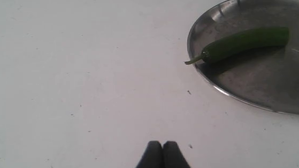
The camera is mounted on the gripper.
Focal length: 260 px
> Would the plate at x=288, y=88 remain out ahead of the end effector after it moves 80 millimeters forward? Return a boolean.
true
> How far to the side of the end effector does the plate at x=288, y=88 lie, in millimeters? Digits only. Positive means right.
+149
